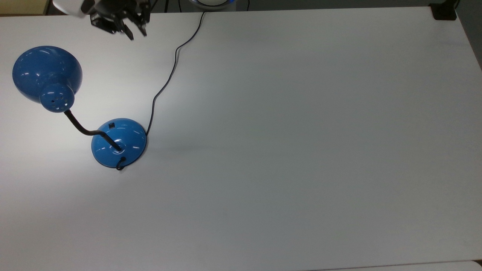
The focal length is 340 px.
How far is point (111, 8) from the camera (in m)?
0.651
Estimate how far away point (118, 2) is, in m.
0.647
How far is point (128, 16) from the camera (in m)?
0.710
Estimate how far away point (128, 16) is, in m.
0.710
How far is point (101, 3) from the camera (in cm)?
63.3
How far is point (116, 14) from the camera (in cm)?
70.3
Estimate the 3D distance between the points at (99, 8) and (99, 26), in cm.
7.7
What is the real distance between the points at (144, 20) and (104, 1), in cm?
11.8
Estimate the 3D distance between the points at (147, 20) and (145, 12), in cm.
2.4
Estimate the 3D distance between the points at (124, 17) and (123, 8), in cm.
3.2
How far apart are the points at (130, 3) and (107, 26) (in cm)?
8.4
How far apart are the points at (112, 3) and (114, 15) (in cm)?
5.5
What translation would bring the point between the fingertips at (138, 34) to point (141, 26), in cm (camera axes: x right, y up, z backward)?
1.8, 0.7, 3.0
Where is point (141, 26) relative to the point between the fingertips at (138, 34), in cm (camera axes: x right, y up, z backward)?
1.8, 0.8, 3.0
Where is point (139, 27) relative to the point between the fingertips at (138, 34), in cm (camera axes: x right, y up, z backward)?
1.5, 0.4, 3.4
